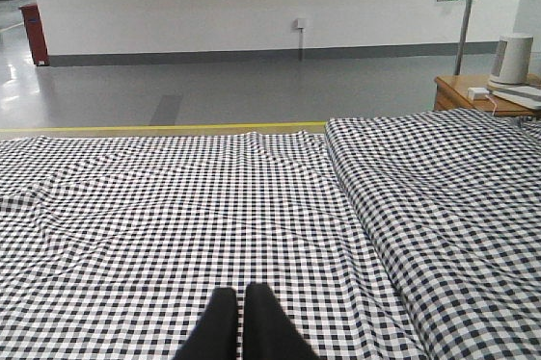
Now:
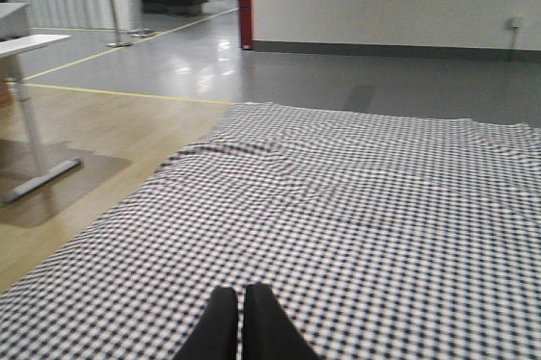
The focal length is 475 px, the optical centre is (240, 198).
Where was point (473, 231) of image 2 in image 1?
[256, 270]
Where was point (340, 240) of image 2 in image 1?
[107, 318]
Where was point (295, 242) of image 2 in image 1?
[45, 336]
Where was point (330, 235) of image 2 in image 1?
[95, 313]
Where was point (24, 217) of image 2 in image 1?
out of view
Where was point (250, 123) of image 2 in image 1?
[13, 167]
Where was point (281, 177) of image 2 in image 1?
[42, 239]
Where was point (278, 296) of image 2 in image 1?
out of view
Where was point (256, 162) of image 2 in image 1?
[12, 221]
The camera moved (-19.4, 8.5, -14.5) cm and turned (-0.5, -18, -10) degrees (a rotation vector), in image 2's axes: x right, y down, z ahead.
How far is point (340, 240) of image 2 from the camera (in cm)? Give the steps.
In image 1: (107, 318)
Lens distortion: small
Corrected for the turn = (107, 318) rotated by (0.5, 18, 10) degrees = (241, 298)
Disparity in x = 241 - 340 = -99 px
Pixels from centre = 241 - 240 = 1 px
Depth = (focal length × move right - pixels from centre × move ahead) / disparity = (475 × (-19.4) - 1 × (-14.5)) / (-99) = (-9215 - (-14.5)) / (-99) = -9200.5 / (-99) = 92.9 cm
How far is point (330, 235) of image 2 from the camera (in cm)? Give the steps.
In image 1: (95, 313)
Lens distortion: small
Corrected for the turn = (95, 313) rotated by (0.5, 18, 10) degrees = (232, 290)
Disparity in x = 232 - 330 = -98 px
Pixels from centre = 232 - 240 = -8 px
Depth = (focal length × move right - pixels from centre × move ahead) / disparity = (475 × (-19.4) - (-8) × (-14.5)) / (-98) = (-9215 - 116) / (-98) = -9331 / (-98) = 95.2 cm
